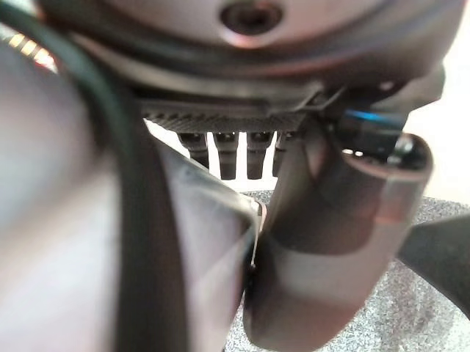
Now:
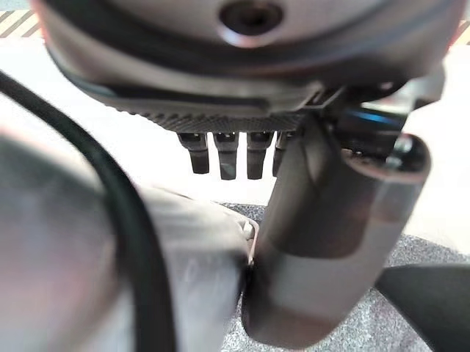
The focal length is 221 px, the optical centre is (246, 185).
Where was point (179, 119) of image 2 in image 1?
on the gripper
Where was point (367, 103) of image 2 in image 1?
moved
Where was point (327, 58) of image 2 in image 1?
on the gripper
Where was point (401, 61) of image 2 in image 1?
on the gripper
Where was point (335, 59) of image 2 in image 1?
on the gripper
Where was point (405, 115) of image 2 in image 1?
on the gripper
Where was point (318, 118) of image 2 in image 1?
on the gripper
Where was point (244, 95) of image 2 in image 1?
on the gripper
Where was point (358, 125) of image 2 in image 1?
on the gripper
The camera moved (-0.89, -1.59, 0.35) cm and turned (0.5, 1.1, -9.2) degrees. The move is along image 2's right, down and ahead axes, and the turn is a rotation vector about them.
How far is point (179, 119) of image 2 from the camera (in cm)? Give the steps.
In image 1: it moves with the camera, so can't triangulate
Depth ≈ 7.5 cm
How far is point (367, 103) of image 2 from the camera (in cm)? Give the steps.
In image 1: it moved, so can't triangulate
Depth ≈ 5.3 cm
